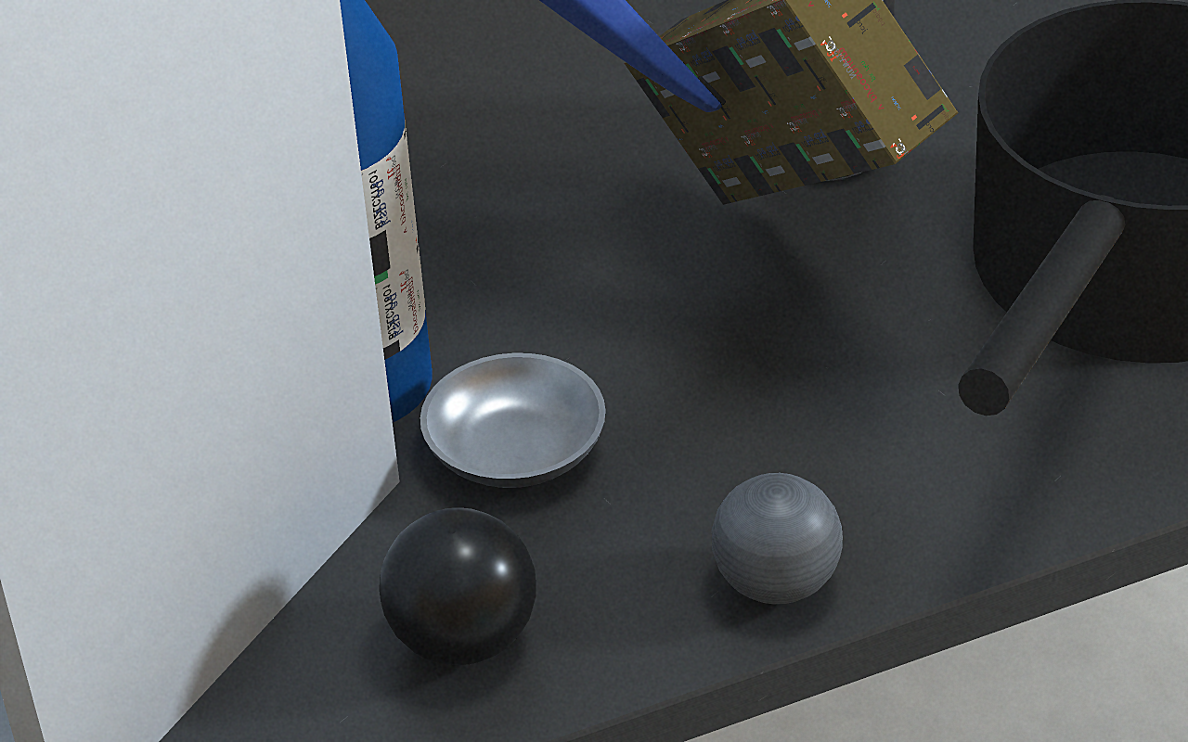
How far away does the spot at (1078, 625) sit from the point where this was shot? Answer in a sentence. The spot at (1078, 625) appears at a camera distance of 7.1 feet.
Which is nearest the camera out of the spot at (522, 214) and the box at (798, 93)? Answer in a sentence. Checking the spot at (522, 214) against the box at (798, 93), the one with less depth is the box at (798, 93).
How much distance separates the camera from the bowl at (512, 419)? Answer in a sentence. From where the picture was taken, the bowl at (512, 419) is about 4.1 feet away.
